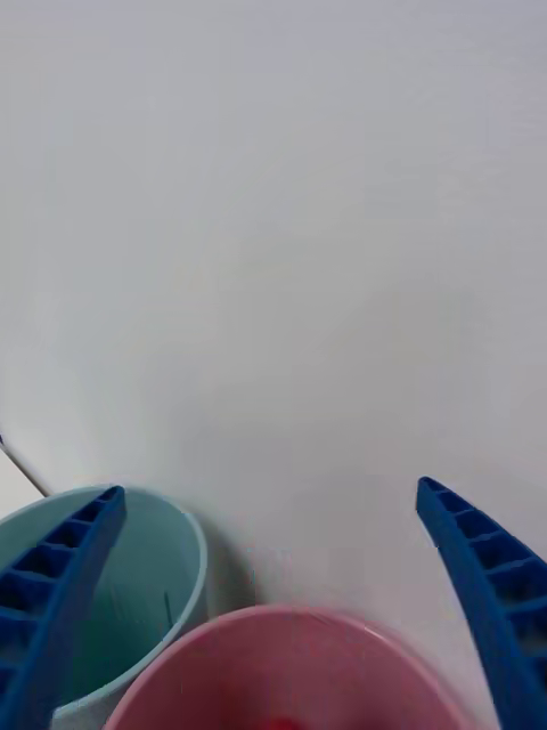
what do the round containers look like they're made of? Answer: they seem to be made of plastic.
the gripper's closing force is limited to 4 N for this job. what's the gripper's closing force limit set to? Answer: the closing force limit is 4 N.
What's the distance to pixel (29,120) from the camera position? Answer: about 13.6in
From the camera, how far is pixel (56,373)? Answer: about 19.4in
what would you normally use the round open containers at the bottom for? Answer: they're normally used for holding or sorting things.
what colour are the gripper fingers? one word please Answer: blue
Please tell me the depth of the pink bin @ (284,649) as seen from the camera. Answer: about 9.7in
